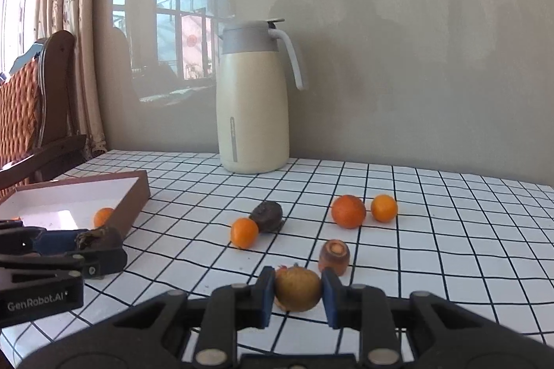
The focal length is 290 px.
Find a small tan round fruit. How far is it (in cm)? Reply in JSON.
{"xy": [298, 288], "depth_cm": 12.7}
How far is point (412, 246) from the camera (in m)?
0.318
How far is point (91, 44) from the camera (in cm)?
60.4
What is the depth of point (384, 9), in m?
0.447
